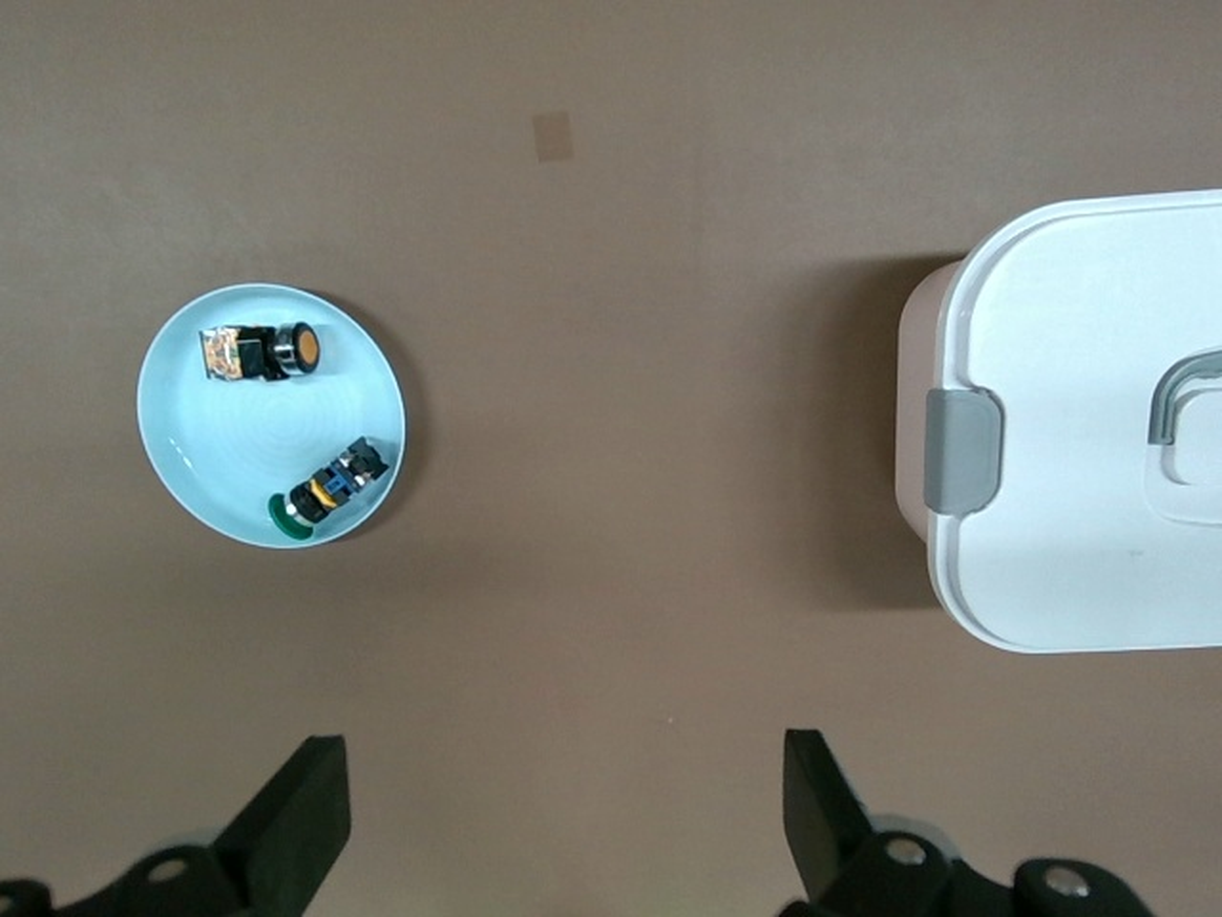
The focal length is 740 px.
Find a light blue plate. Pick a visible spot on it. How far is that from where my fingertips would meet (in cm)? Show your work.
Where the fingertips would meet: pixel (570, 746), depth ≈ 16.4 cm
Light blue plate: pixel (226, 444), depth ≈ 52.8 cm
Forward = object depth - fingertip depth = 52.8 - 16.4 = 36.4 cm
Right of the fingertips ≈ -27.0 cm
Down from the fingertips ≈ -7.9 cm
Straight-line distance = sqrt(forward^2 + right^2 + down^2) = sqrt(36.4^2 + (-27.0)^2 + (-7.9)^2) = 46.0 cm
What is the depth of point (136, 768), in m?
0.59
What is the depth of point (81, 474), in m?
0.54
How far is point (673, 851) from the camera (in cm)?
61.0
